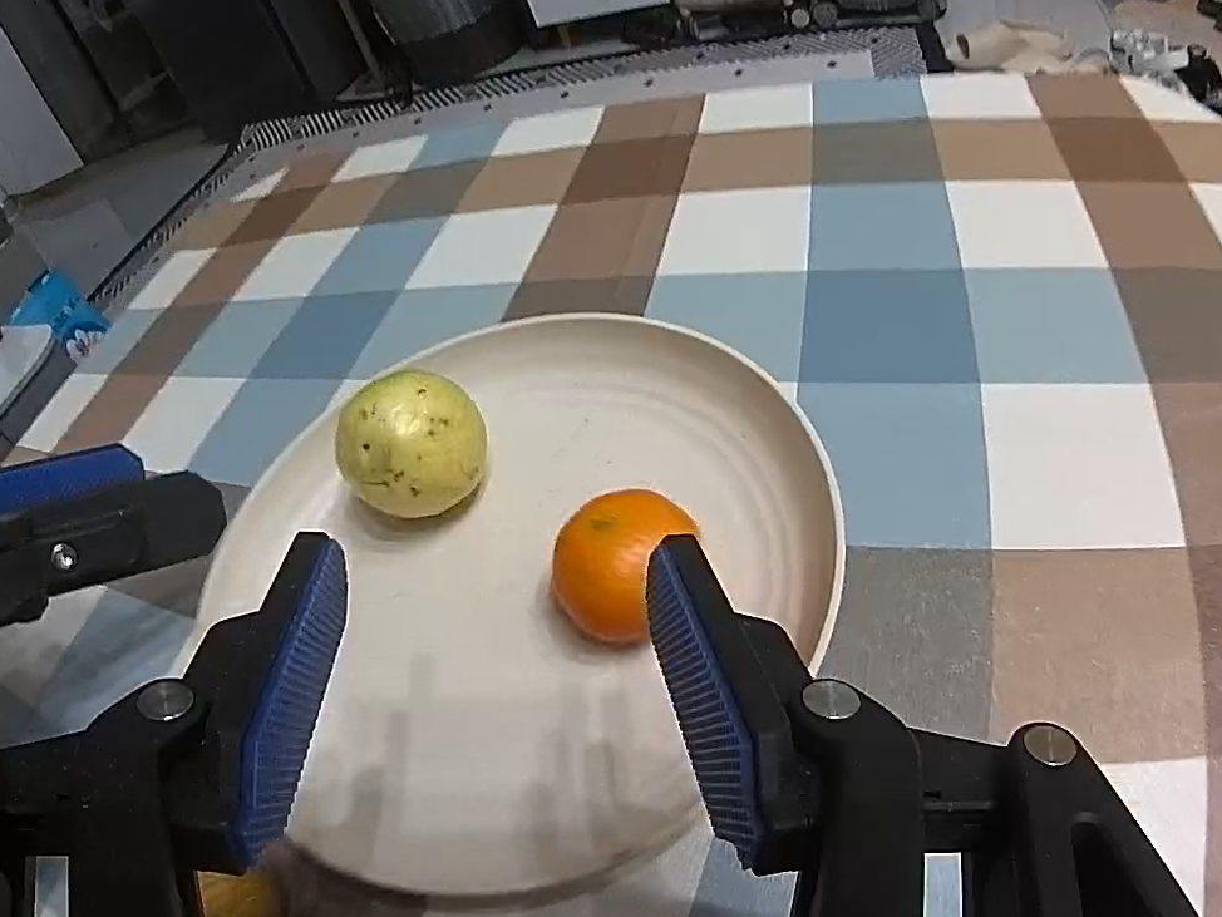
**If you cut out the orange at x=609, y=541 and the large yellow-green fruit at x=407, y=434 and pasted them in a row reversing their left-to-right order, which would be leftmost, the orange at x=609, y=541 or the large yellow-green fruit at x=407, y=434?**
the orange

**Measuring sideways from the large yellow-green fruit at x=407, y=434, which edge of the frame, right or left, could a ruler reach in the shortest distance?**
left

